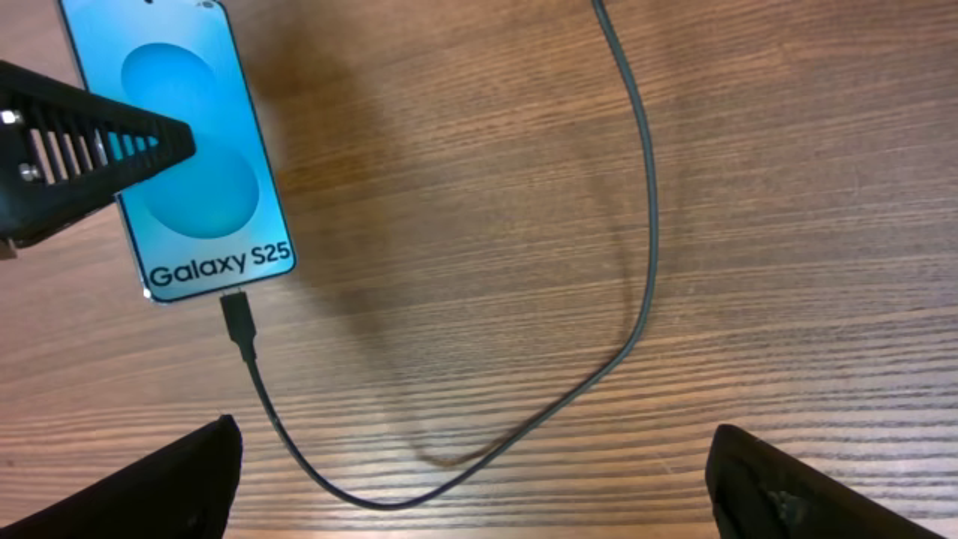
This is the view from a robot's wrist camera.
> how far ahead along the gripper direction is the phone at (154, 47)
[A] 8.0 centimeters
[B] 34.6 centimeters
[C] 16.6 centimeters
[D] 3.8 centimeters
[C]
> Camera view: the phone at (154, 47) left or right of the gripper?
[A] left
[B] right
[A]
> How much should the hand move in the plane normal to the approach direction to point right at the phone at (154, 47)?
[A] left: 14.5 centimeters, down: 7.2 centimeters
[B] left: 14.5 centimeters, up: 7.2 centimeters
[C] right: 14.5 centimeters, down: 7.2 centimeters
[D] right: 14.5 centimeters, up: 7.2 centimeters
[B]
